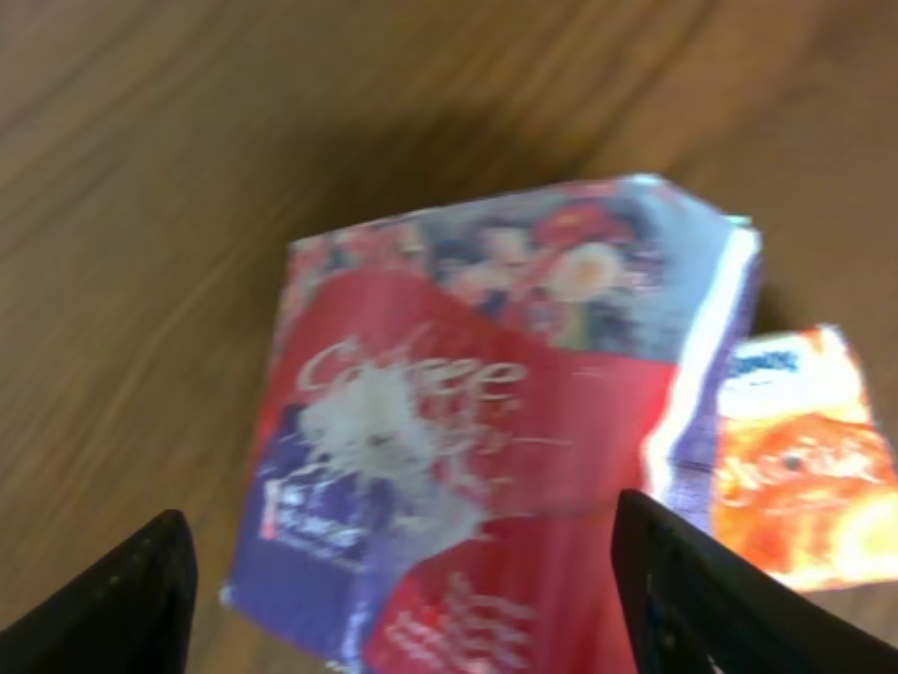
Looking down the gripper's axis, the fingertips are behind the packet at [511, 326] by 4.9 cm.
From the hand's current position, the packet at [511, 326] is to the right.
